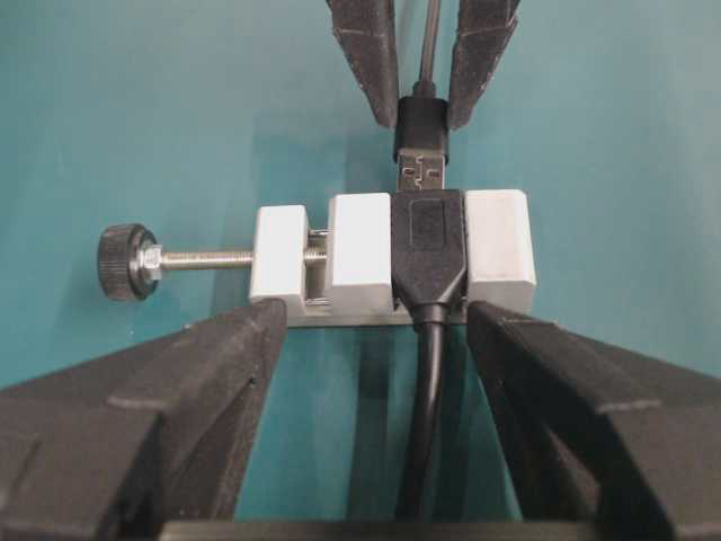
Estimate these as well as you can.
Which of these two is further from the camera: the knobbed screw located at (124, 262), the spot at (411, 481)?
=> the knobbed screw located at (124, 262)
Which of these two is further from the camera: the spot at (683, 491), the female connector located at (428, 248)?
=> the female connector located at (428, 248)
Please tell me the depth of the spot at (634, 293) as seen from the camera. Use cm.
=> 16.4 cm
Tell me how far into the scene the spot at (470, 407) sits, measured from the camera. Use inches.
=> 6.1 in
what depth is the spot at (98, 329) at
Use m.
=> 0.174 m
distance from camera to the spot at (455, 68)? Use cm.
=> 16.2 cm
